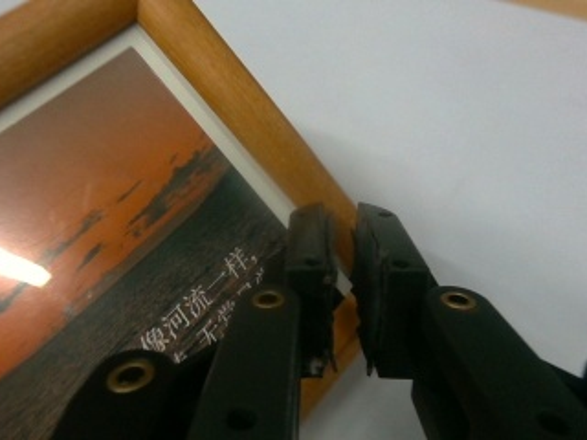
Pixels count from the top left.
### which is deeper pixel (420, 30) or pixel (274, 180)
pixel (420, 30)

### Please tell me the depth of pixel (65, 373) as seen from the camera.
9 cm

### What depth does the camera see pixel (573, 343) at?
13 cm

